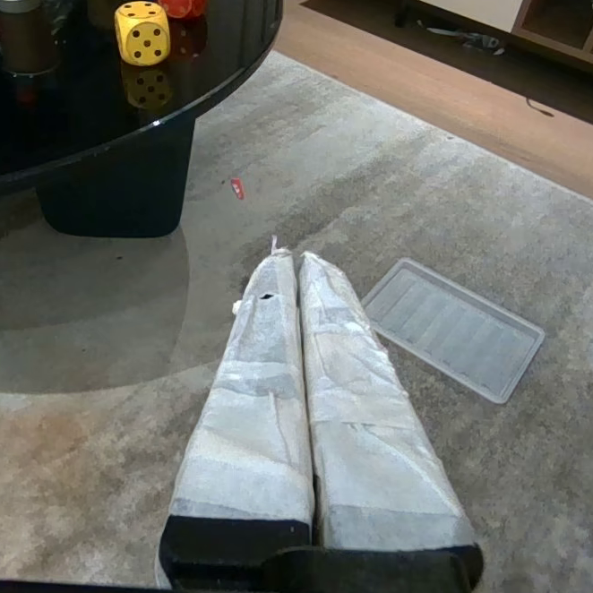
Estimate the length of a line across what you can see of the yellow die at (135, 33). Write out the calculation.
Physical size ≈ 5.4 cm
Edge pixels: (117, 35), (168, 31)
Size in the image = √((168 − 117)² + (35 − 31)²) = 51 px
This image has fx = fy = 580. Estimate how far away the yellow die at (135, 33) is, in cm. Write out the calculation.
Distance = focal length × physical size / size in the image = 580 × 5.4 / 51 = 61.4 cm
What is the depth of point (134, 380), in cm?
87.3
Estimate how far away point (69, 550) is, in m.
0.707
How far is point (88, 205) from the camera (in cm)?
101.9
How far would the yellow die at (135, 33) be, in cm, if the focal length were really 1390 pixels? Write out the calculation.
Distance = focal length × physical size / size in the image = 1390 × 5.4 / 51 = 147.2 cm
